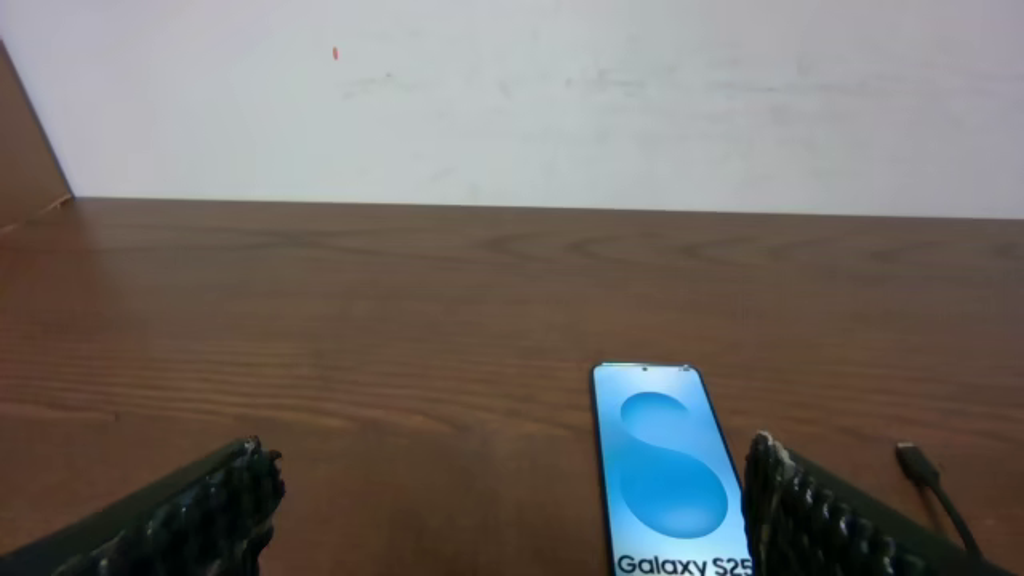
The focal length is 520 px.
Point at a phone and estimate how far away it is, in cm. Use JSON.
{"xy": [669, 480], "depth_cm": 28.1}
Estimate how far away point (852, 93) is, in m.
0.541
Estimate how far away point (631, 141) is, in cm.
57.5
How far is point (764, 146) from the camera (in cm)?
57.3
